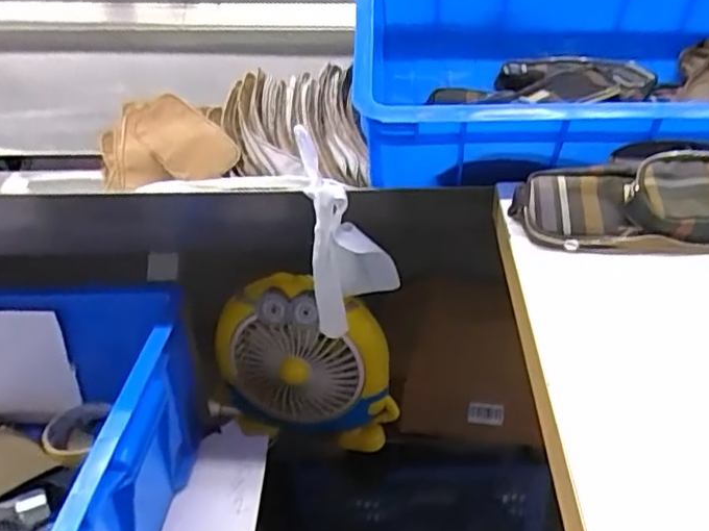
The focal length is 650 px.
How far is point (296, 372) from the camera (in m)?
0.871
